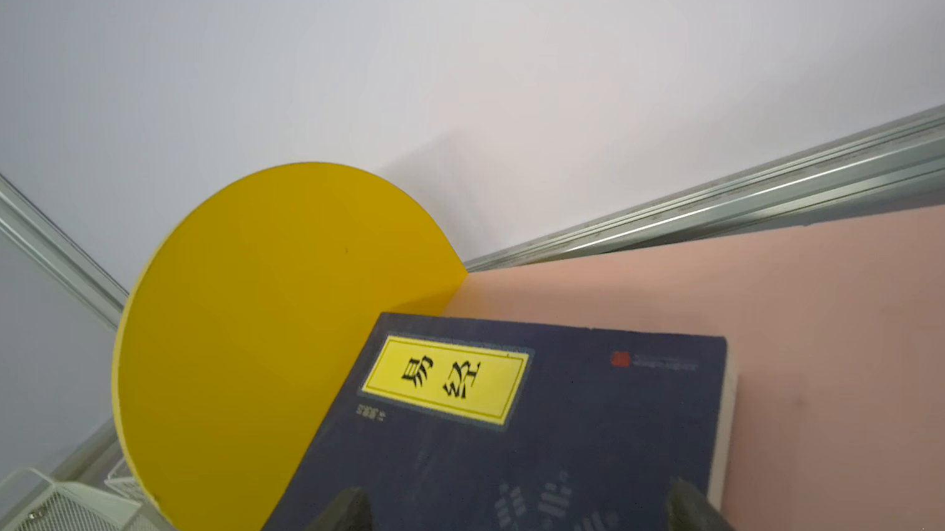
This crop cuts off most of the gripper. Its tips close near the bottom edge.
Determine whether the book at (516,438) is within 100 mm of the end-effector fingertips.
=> Yes
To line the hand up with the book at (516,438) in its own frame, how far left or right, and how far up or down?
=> Right 4 mm, then down 28 mm
